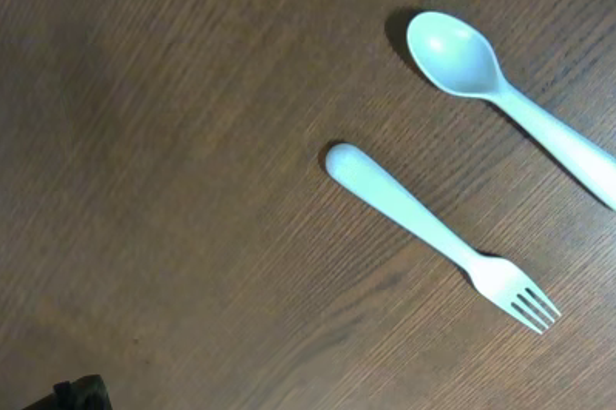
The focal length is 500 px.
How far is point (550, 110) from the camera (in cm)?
26.8
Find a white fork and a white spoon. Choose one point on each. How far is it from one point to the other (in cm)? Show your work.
White fork: at (499, 278), depth: about 29.2 cm
White spoon: at (451, 50), depth: about 25.7 cm
Offset across the image: about 12.6 cm
Depth offset = 29.2 - 25.7 = 3.5 cm
Straight-line distance = sqrt(offset across the image^2 + depth offset^2) = sqrt(12.6^2 + 3.5^2) = 13.1 cm
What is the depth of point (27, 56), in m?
0.289
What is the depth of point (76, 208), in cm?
31.2
